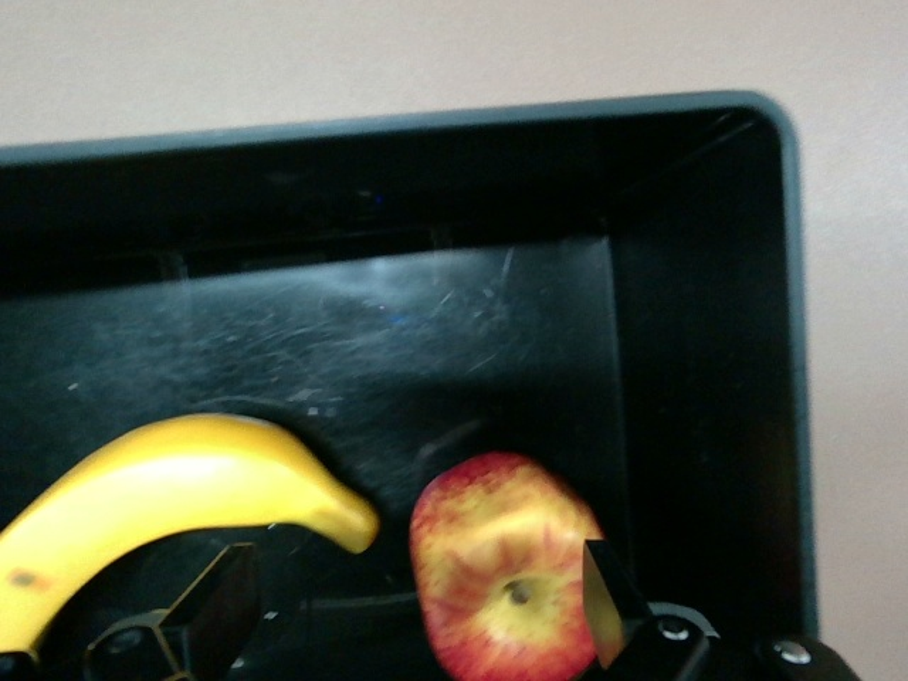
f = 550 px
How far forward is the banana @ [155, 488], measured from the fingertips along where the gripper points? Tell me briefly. The banana @ [155, 488] is 1.7 centimeters ahead.
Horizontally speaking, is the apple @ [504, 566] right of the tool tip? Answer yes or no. Yes.
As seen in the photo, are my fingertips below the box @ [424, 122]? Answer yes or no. Yes.
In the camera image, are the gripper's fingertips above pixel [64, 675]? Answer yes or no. Yes.
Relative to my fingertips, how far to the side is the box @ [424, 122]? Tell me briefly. Should be 0.3 centimeters right.
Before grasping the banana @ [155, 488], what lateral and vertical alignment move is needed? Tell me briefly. About 9.0 centimeters left and 1.4 centimeters up.
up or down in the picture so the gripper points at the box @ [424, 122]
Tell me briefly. Go up to aim at the box @ [424, 122].
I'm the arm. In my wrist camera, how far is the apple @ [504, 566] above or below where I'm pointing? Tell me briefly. Just 0.5 centimeters down.
